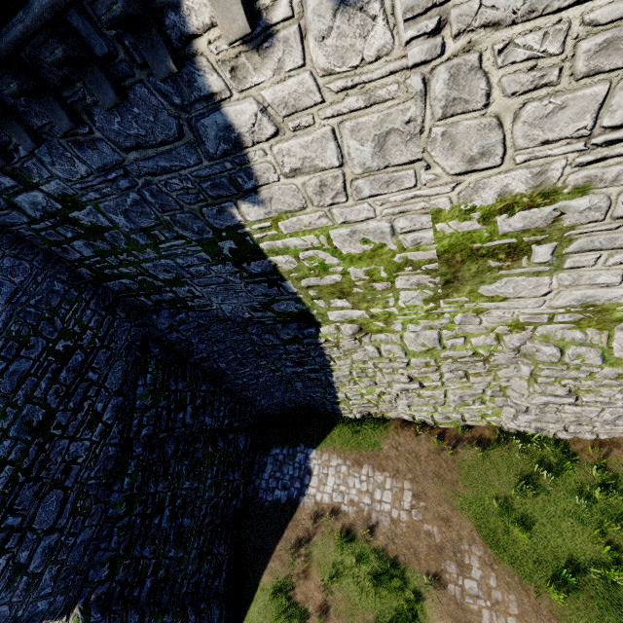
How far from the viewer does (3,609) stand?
6.97 meters

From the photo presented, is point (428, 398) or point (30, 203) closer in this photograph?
point (30, 203)

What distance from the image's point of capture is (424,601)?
9188mm

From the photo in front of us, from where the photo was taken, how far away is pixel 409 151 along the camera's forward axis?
398cm

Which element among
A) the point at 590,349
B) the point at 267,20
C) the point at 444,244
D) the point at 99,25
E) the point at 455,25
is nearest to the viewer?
the point at 455,25

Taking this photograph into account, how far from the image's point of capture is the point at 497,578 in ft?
28.7

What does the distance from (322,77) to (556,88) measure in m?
2.39

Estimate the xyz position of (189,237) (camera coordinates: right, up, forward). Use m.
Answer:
(-2.49, 1.52, 6.35)

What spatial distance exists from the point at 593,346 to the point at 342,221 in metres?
6.20

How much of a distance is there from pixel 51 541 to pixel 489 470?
12.4m

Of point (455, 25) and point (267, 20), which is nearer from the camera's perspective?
point (455, 25)

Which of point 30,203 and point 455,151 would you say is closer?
point 455,151

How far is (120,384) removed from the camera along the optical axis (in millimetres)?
9586

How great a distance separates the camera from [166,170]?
4965 millimetres

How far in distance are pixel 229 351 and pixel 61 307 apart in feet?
15.7

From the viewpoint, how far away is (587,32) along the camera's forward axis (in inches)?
109

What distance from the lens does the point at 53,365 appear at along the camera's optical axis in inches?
317

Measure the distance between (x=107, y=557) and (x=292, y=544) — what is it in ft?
18.9

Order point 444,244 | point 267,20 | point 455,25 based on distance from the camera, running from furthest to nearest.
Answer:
1. point 444,244
2. point 267,20
3. point 455,25

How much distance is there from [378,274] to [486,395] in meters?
5.93

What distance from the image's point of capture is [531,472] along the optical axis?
31.2 ft

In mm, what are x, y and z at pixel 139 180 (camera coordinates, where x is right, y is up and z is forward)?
(-2898, 2208, 5254)

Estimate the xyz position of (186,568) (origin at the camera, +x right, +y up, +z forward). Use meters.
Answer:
(-4.19, -8.60, 10.45)
